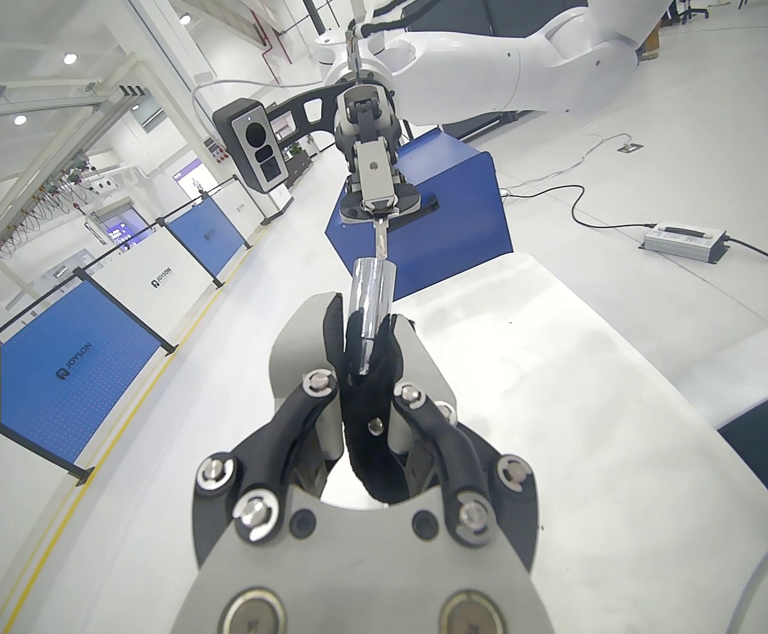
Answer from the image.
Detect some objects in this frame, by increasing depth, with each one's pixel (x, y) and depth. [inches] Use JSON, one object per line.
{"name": "white barrier panel", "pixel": [157, 280], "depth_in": 132.8}
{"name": "blue barrier panel", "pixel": [204, 229], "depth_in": 172.2}
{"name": "white barrier panel", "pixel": [233, 199], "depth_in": 209.7}
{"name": "white barrier panel", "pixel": [281, 196], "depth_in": 253.7}

